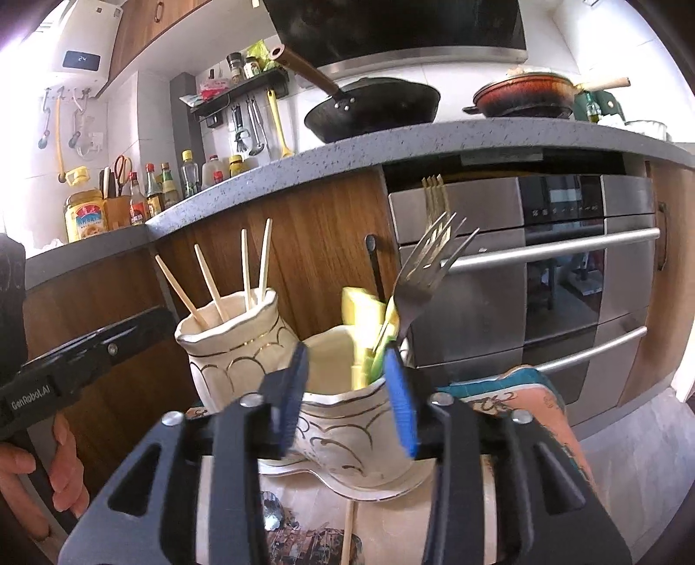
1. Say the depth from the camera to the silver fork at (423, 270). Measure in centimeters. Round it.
14 centimetres
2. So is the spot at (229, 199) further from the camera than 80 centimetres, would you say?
no
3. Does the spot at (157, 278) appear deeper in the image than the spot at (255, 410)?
yes
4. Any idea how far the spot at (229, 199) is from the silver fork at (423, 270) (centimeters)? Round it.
34 centimetres
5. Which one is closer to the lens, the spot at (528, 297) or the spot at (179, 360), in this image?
the spot at (528, 297)
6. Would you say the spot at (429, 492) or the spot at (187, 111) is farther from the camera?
the spot at (187, 111)
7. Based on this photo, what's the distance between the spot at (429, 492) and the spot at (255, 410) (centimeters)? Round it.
16 centimetres
